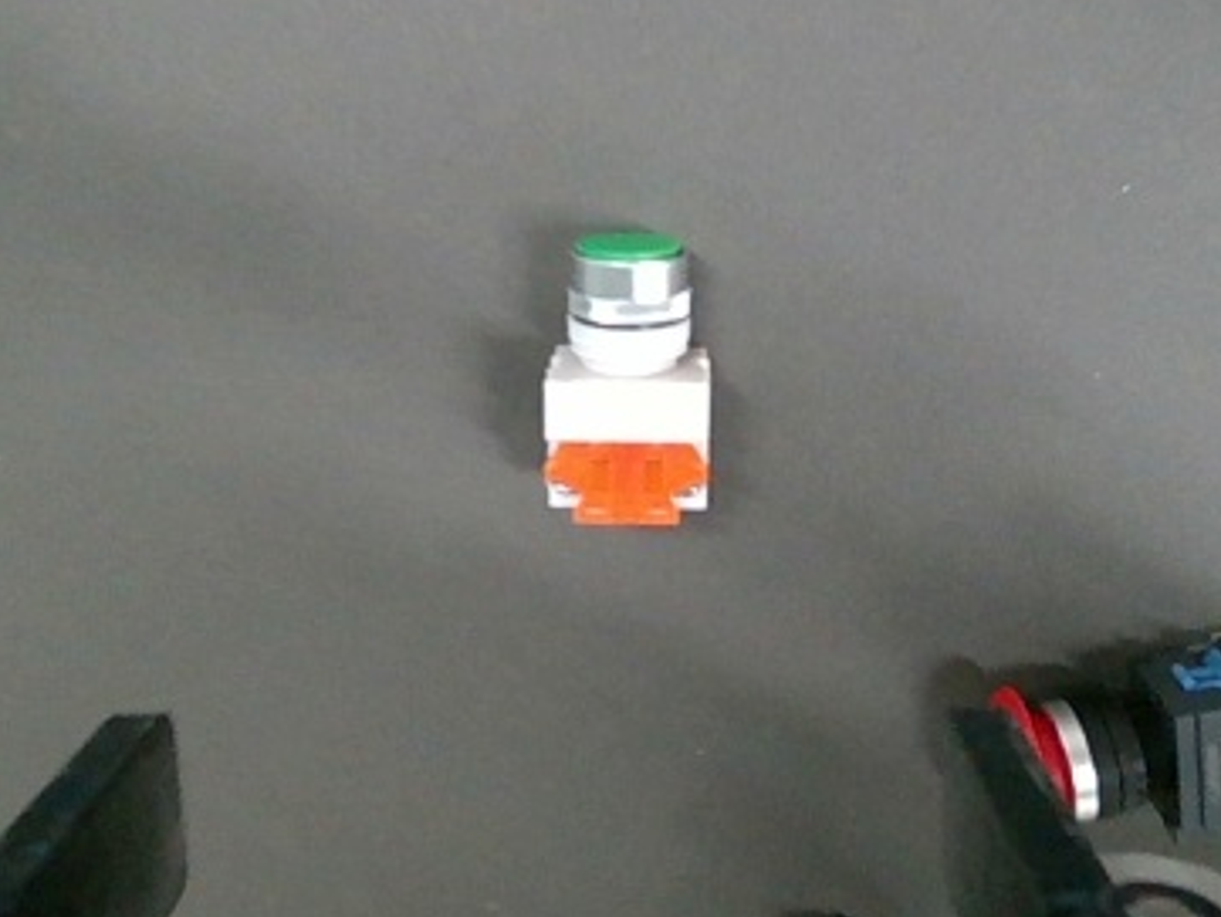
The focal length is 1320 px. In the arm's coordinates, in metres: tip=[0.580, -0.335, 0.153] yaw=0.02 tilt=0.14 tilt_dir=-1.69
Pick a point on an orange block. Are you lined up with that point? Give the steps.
Orange block: pixel (620, 482)
Going straight down, the gripper lands at: (613, 450)
Offset right in the picture ~ 0.001 m
Offset up in the picture ~ -0.008 m
Picture right, in the arm's axes = (cos(yaw), sin(yaw)) = (cos(0.02), sin(0.02)) = (1.000, 0.020)
Picture up, in the arm's axes = (-sin(yaw), cos(yaw)) = (-0.020, 1.000)
Move = offset right * picture right + offset up * picture up = 0.001 * (1.000, 0.020) + (-0.008) * (-0.020, 1.000) = (0.001, -0.008) m
New position = tip + move = (0.580, -0.335) + (0.001, -0.008) = (0.581, -0.343) m
Length of the move = sqrt(0.001**2 + (-0.008)**2) = 0.008 m
Lined up (within 0.02 m)? 0.008 < 0.02, so yes
